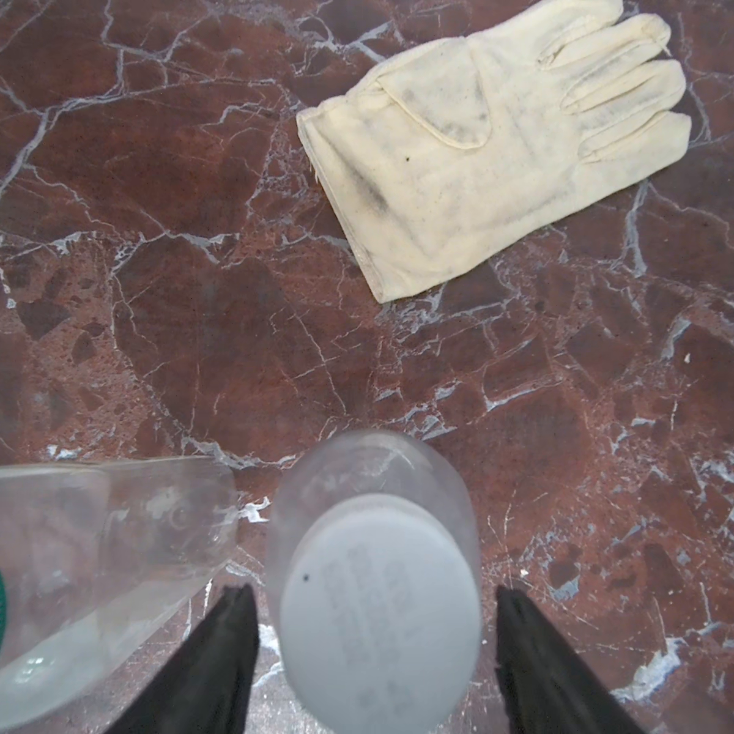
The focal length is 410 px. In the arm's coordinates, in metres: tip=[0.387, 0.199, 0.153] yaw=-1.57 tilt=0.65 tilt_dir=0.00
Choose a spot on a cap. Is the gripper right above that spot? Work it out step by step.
Cap: at (379, 635)
Going straight down, the gripper lands at: (374, 606)
Error right in the picture ≈ 0.001 m
Error up in the picture ≈ 0.001 m
Picture right, in the arm's axes = (cos(yaw), sin(yaw)) = (cos(-1.57), sin(-1.57)) = (0.001, -1.000)
Picture up, in the arm's axes = (-sin(yaw), cos(yaw)) = (1.000, 0.001)
Move = error right * picture right + error up * picture up = 0.001 * (0.001, -1.000) + 0.001 * (1.000, 0.001) = (0.001, -0.001) m
Target = tip + move = (0.387, 0.199) + (0.001, -0.001) = (0.388, 0.198) m
Length of the move = sqrt(0.001^2 + (-0.001)^2) = 0.001 m
Lined up (within 0.02 m)? 0.001 < 0.02, so yes
